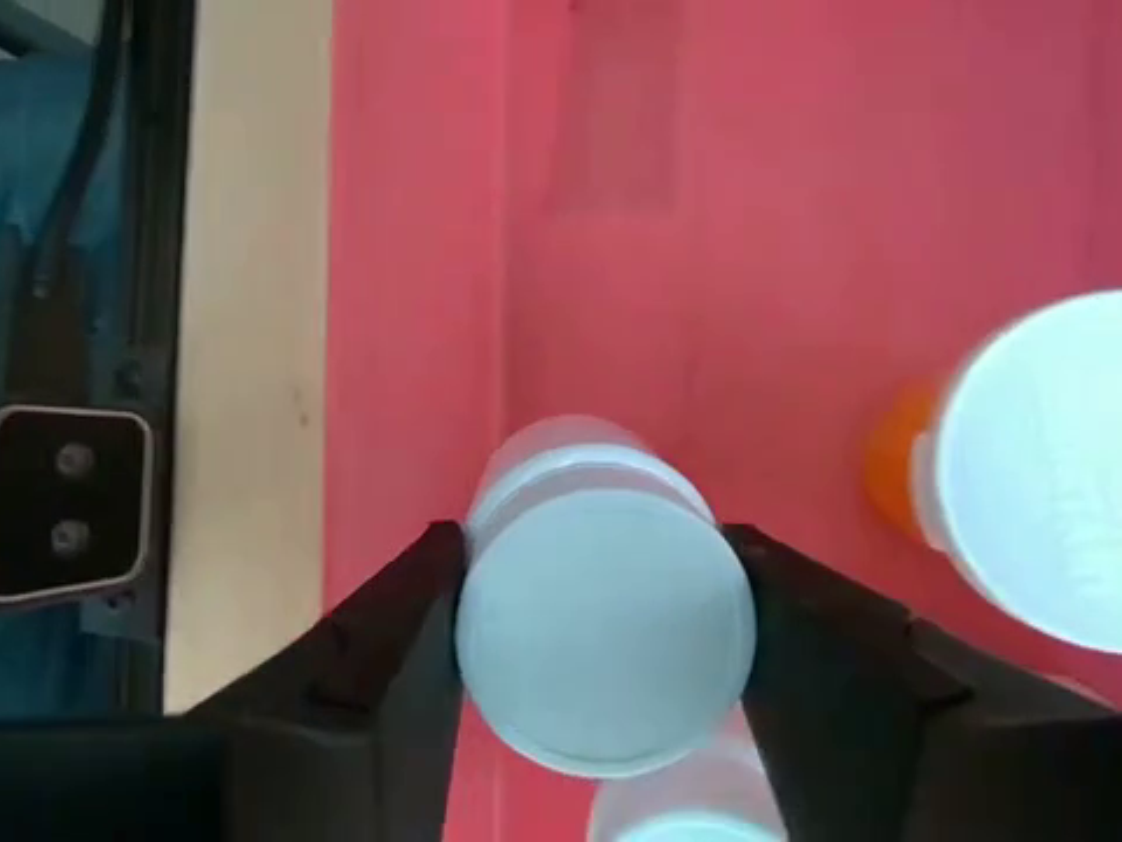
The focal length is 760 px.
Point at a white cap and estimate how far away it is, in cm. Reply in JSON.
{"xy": [1116, 468], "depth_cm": 9.2}
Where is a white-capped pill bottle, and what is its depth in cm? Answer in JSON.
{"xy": [606, 618], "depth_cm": 8.6}
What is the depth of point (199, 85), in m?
0.209
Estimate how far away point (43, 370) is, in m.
0.177
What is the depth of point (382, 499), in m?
0.190
